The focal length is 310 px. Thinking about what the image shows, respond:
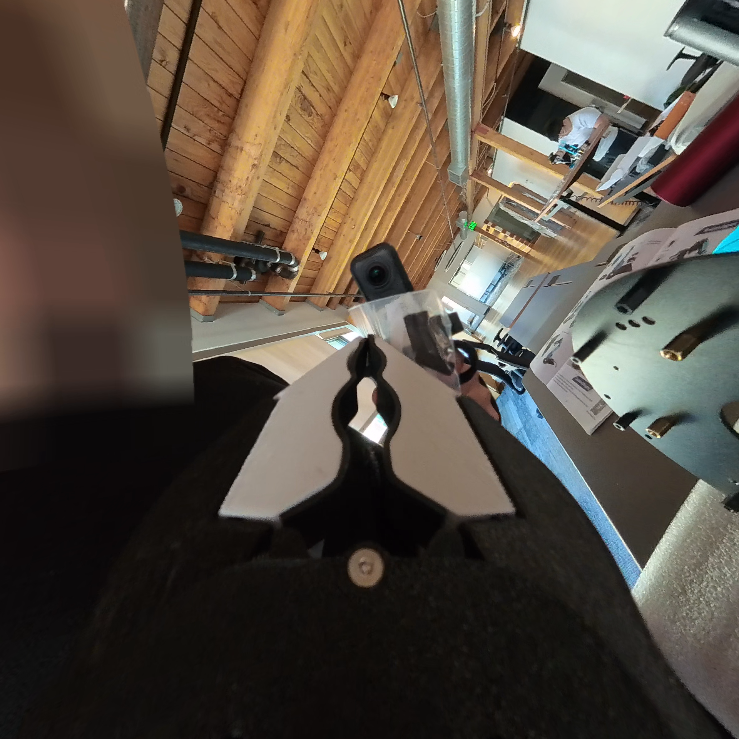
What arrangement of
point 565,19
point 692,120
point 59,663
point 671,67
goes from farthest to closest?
point 565,19 → point 671,67 → point 692,120 → point 59,663

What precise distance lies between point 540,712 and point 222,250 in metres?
2.68

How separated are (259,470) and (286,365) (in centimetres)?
306.9

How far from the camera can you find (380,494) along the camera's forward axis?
302 millimetres

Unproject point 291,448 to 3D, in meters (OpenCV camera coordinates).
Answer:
(-0.020, 0.020, 0.078)

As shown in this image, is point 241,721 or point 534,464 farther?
point 534,464

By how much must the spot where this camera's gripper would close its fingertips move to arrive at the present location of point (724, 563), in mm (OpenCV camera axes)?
(195, 122, 18)

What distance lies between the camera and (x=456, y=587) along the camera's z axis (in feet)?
0.16

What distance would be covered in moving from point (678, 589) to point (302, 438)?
0.25 meters

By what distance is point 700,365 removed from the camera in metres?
0.11

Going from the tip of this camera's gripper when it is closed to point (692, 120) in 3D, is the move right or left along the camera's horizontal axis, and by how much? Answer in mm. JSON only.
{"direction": "right", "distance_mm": 499}

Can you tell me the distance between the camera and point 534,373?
639 mm

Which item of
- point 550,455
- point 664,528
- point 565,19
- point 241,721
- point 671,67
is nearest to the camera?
point 241,721

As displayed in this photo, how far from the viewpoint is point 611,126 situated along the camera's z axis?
3.11 metres

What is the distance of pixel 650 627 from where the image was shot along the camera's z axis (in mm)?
185

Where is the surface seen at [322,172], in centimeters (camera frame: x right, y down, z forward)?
(-51.7, -216.0, 340.2)

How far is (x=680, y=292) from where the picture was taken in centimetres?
9.7

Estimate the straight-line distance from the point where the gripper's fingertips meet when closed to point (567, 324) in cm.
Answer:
61.3

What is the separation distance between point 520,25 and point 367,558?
759.7 cm

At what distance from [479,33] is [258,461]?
5.67m

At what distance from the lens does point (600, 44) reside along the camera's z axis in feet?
15.46

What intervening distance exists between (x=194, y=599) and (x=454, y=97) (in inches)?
224.95

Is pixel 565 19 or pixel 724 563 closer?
pixel 724 563

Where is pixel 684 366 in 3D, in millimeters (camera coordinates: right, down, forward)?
(120, -1, 118)

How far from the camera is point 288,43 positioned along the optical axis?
212.0 cm

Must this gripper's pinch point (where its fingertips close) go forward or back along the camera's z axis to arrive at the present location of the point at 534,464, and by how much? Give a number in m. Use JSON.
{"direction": "back", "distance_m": 0.078}
